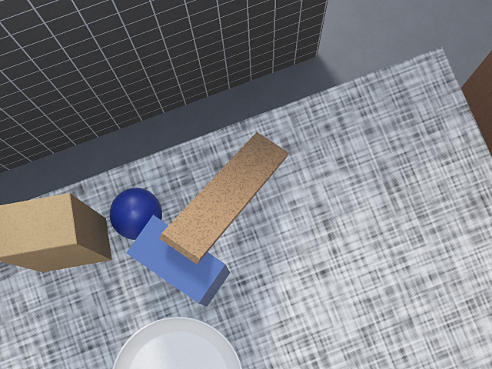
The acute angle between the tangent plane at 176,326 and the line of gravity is 57 deg.
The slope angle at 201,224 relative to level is 39 deg.
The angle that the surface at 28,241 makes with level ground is 0 deg.
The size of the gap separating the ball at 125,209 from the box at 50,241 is 1 cm.
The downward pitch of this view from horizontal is 79 deg.
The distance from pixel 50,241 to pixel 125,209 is 12 cm.
